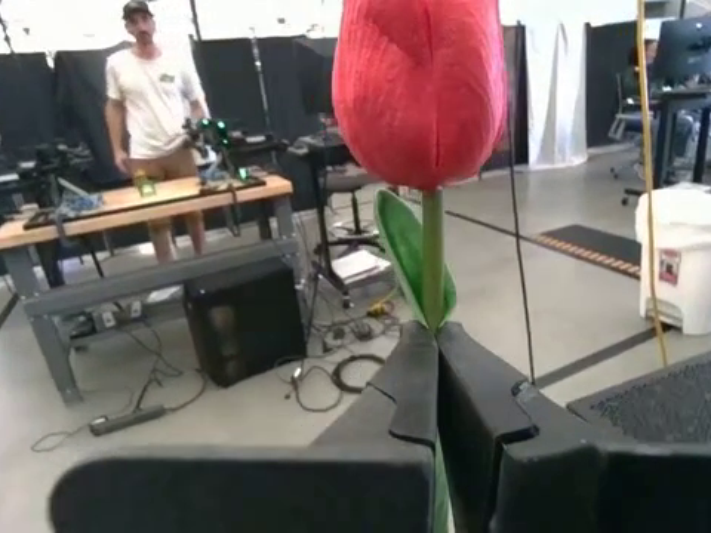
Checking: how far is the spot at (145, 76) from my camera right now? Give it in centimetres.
approximately 260 centimeters

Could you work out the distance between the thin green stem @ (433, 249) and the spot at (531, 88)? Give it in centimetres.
approximately 595 centimeters

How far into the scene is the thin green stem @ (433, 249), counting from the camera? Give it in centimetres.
approximately 10 centimeters

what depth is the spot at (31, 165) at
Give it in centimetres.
approximately 230 centimeters

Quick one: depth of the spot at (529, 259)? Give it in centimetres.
approximately 321 centimeters

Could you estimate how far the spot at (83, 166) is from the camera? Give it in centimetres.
approximately 242 centimeters

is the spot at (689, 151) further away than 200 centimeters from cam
yep

